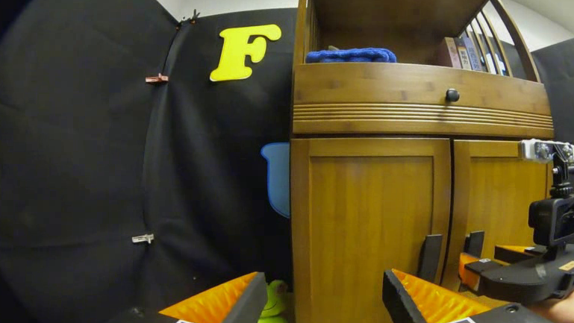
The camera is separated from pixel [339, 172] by 40 centimetres.
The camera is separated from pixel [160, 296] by 80 centimetres.
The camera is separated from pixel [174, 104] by 92 centimetres.
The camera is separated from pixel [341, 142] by 39 centimetres.
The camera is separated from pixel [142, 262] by 77 centimetres.
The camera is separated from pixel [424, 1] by 52 centimetres.
